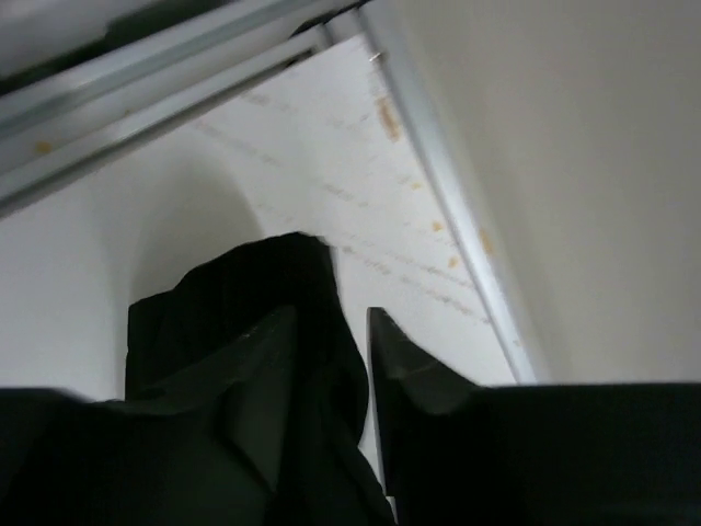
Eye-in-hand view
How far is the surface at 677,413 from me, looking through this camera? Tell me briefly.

The surface at 677,413 appears at a camera distance of 1.3 in.

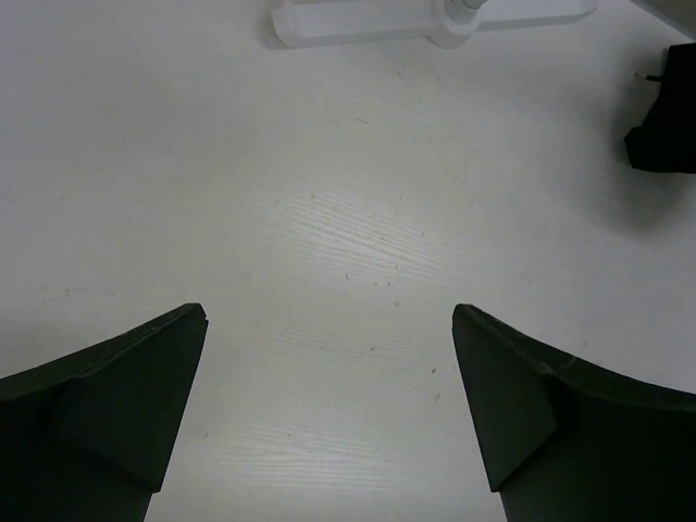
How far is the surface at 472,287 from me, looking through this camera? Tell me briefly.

The surface at 472,287 appears at a camera distance of 17.3 in.

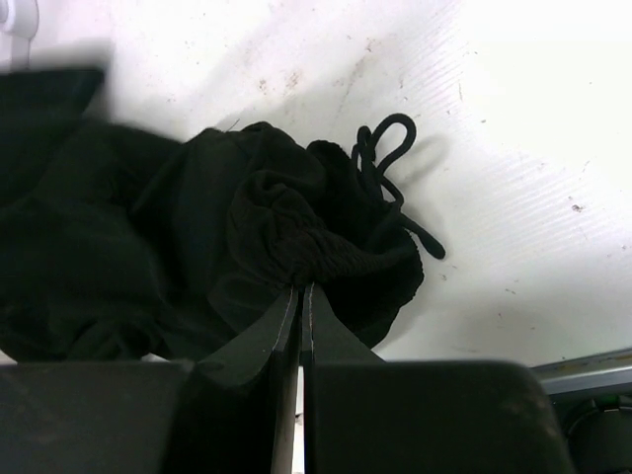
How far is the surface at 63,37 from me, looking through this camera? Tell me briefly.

The surface at 63,37 appears at a camera distance of 17.6 in.

